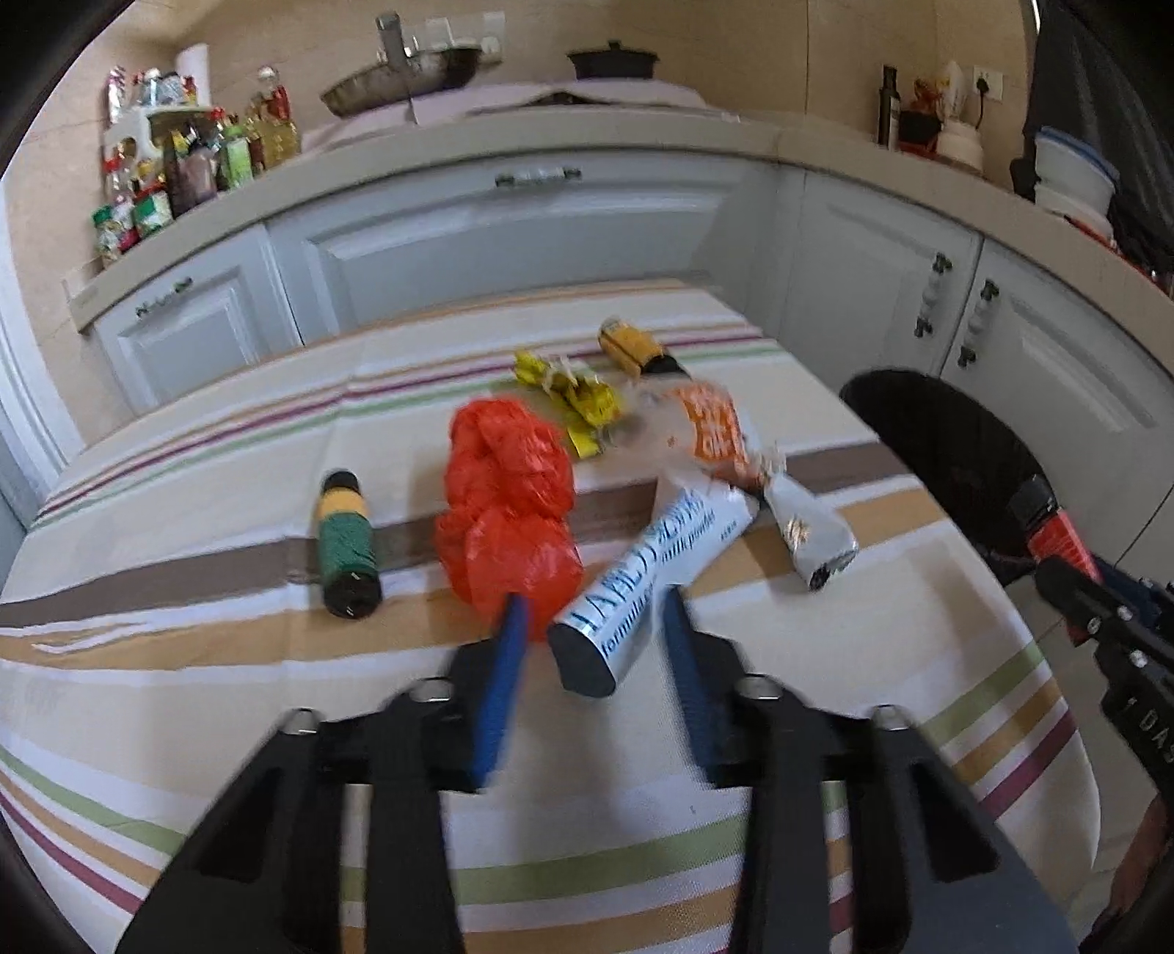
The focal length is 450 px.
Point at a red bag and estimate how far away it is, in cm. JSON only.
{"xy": [503, 538], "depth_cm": 13.7}
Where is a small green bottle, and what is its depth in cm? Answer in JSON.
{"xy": [348, 568], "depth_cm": 13.6}
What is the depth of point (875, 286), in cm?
49.7
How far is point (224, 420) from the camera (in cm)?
24.9
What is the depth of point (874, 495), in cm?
18.3
